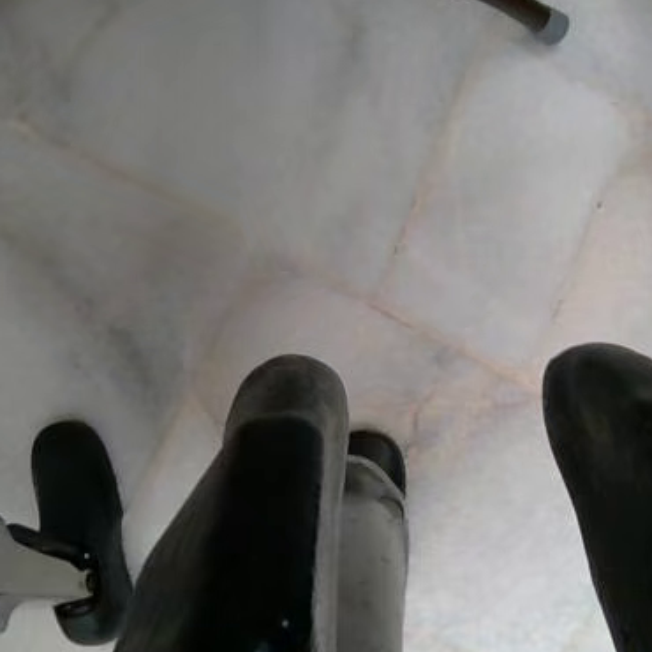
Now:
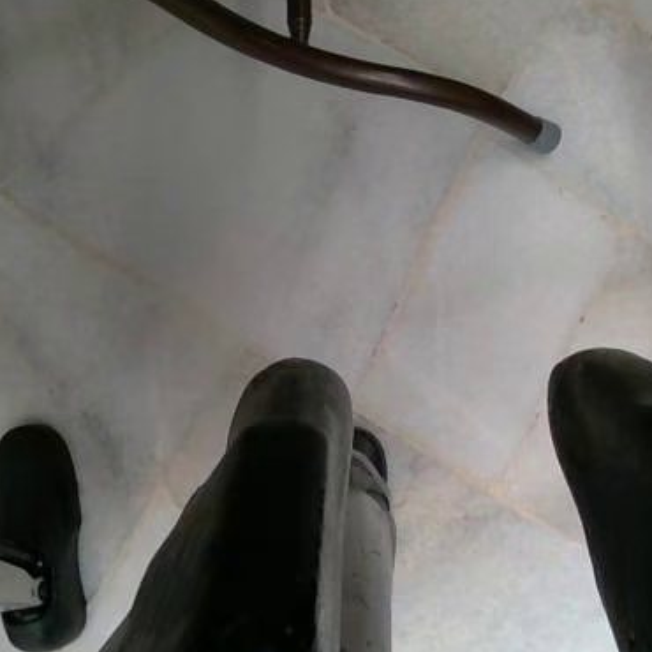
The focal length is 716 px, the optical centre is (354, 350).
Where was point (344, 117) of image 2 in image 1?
[353, 22]
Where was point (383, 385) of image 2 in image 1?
[406, 281]
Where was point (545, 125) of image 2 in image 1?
[553, 14]
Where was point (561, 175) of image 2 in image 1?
[571, 65]
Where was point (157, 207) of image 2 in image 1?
[173, 121]
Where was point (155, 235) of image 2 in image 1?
[173, 148]
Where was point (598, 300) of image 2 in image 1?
[614, 185]
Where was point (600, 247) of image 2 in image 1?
[613, 133]
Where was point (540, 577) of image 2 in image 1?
hidden
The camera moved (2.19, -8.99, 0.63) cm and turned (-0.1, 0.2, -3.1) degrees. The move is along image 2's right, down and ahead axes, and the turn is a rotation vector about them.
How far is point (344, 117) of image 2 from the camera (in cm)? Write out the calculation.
Match in image 1: (353, 22)
Lens distortion: small
Corrected for the turn = (353, 22) rotated by (0.1, -0.2, 3.1) degrees = (368, 21)
Shift in y = 21 - 117 = -96 px
Pixels from centre = 21 - 350 = -329 px
Depth = (focal length * move down - pixels from centre * move ahead) / shift = (716 * (-8.99) - (-329) * 0.63) / (-96) = (-6436.84 - (-207.27)) / (-96) = -6229.57 / (-96) = 64.9 cm
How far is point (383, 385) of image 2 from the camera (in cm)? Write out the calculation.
Match in image 1: (406, 281)
Lens distortion: small
Corrected for the turn = (406, 281) rotated by (0.1, -0.2, 3.1) degrees = (407, 283)
Shift in y = 283 - 385 = -102 px
Pixels from centre = 283 - 350 = -67 px
Depth = (focal length * move down - pixels from centre * move ahead) / shift = (716 * (-8.99) - (-67) * 0.63) / (-102) = (-6436.84 - (-42.21)) / (-102) = -6394.63 / (-102) = 62.7 cm
